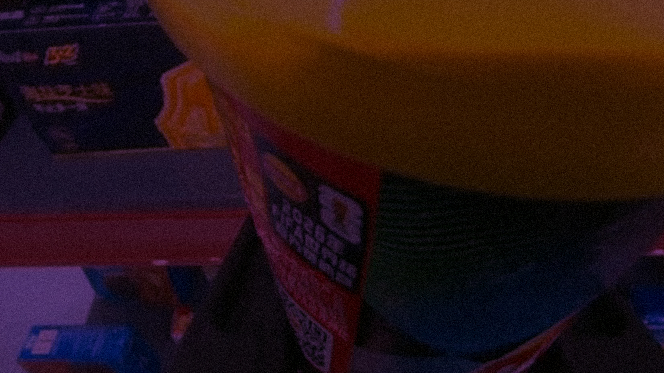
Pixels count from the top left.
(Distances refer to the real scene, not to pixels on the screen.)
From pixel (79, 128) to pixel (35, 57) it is 0.056 m.
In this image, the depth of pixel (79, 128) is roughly 0.369 m.
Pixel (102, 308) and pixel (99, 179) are 0.461 m apart.
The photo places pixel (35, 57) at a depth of 0.328 m.
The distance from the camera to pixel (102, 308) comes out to 0.769 m.
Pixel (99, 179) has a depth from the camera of 0.377 m.
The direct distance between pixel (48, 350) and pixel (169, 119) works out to 0.450 m.
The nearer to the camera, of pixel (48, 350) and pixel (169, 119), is pixel (169, 119).
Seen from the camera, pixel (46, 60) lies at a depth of 0.329 m.
